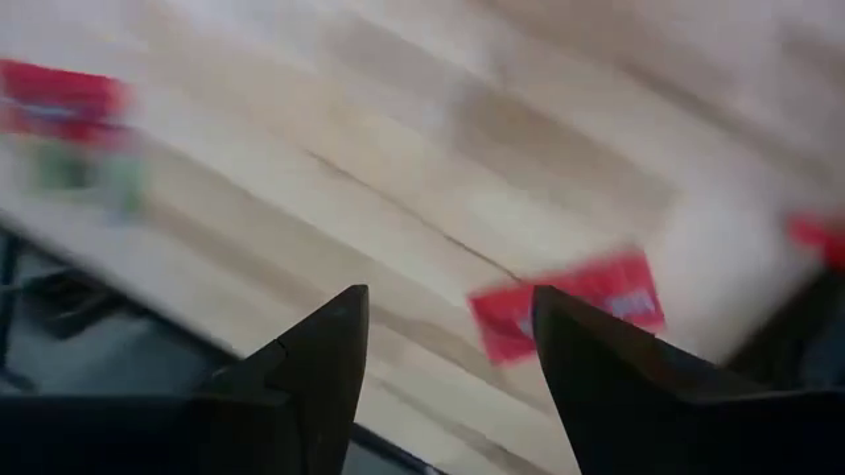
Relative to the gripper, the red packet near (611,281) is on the right.
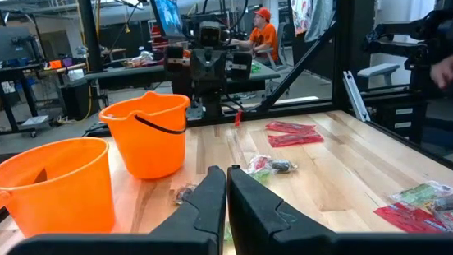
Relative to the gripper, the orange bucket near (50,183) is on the left.
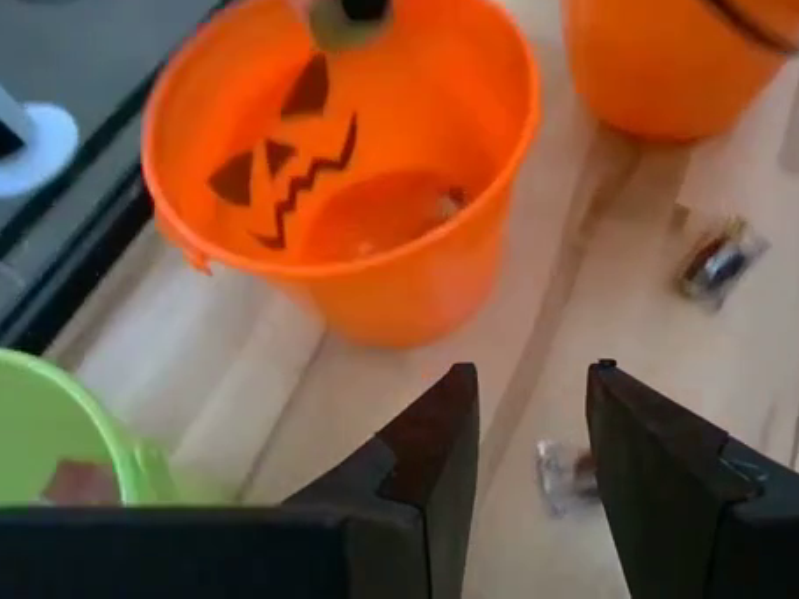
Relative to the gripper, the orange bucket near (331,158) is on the left.
